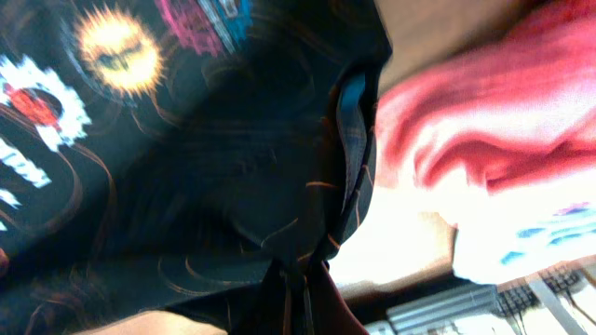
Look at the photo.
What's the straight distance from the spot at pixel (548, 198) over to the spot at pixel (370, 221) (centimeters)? That's roughly 11.1 centimeters.
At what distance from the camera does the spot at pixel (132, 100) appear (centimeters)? I'd estimate 16.2 centimeters.
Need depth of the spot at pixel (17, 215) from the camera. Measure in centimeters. 19.4 centimeters.
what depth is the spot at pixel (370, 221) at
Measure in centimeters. The spot at pixel (370, 221) sits about 23.1 centimeters away.
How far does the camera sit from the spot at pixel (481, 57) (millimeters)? Around 154 millimeters.
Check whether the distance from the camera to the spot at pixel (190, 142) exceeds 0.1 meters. Yes
